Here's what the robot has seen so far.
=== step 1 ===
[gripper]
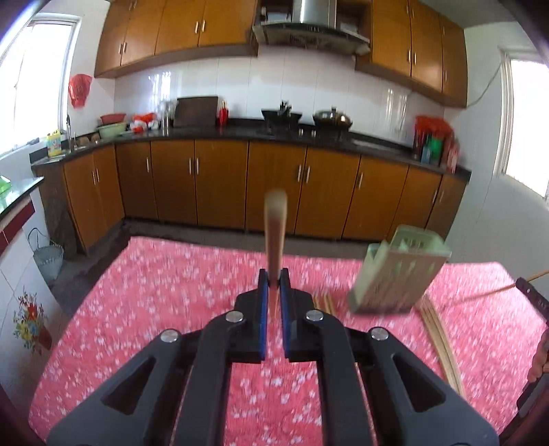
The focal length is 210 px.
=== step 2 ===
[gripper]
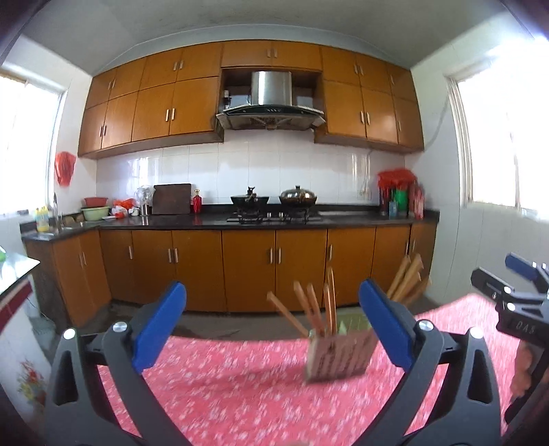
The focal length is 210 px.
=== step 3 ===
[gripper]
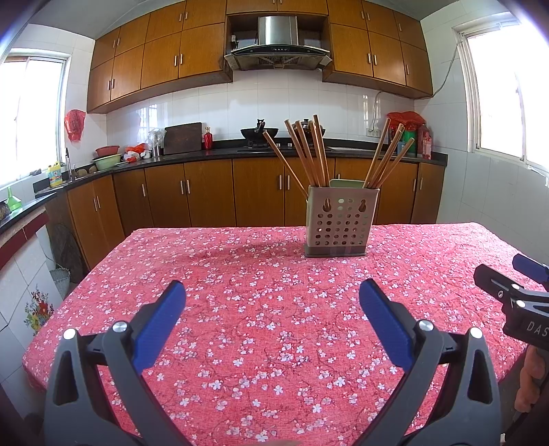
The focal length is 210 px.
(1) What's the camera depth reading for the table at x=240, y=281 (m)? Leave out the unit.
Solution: 0.3
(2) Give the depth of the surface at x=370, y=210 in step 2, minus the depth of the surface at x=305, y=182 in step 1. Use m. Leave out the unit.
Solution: 0.7
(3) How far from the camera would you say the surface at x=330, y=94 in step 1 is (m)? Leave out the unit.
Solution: 1.6
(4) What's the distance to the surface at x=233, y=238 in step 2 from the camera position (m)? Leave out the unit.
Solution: 1.4
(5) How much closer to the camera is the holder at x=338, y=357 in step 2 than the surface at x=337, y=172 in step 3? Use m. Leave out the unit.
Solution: 1.2
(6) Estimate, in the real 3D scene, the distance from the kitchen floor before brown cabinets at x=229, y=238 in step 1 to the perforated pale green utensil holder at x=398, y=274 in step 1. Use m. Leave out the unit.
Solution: 1.4
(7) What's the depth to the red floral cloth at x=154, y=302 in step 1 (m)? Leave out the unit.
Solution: 0.3
